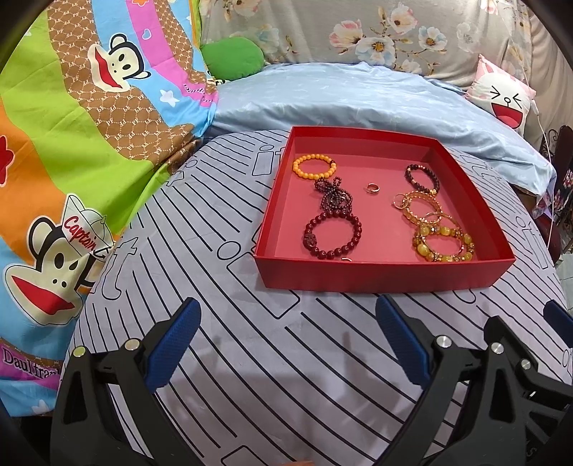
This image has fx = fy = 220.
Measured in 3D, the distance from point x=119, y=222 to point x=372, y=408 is 429 millimeters.
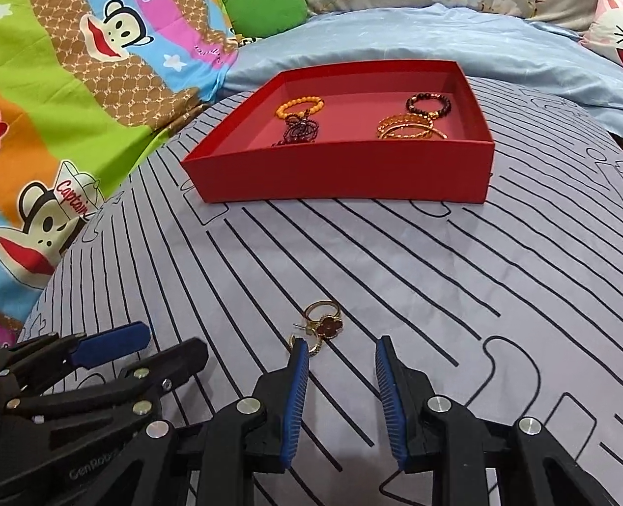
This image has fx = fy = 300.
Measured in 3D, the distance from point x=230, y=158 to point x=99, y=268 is 186 millimeters.
